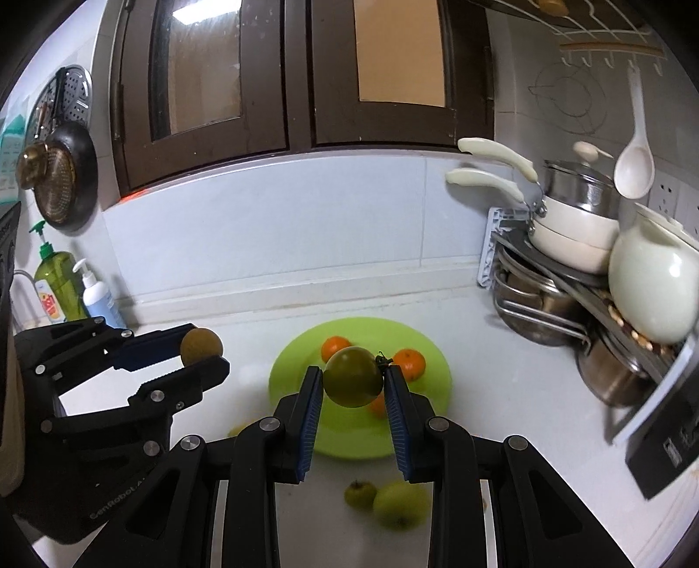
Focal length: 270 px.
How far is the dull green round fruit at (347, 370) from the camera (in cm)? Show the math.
Actual size ~ 2.7 cm
Edges: (339, 350), (363, 406)
Size in the image = sqrt((363 - 339)**2 + (406 - 350)**2) = 61 px
Distance = focal length * actual size / size in the image = 270 * 2.7 / 61 = 12.0 cm
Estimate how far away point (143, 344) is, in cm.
11.3
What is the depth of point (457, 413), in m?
0.28
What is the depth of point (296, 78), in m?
0.33
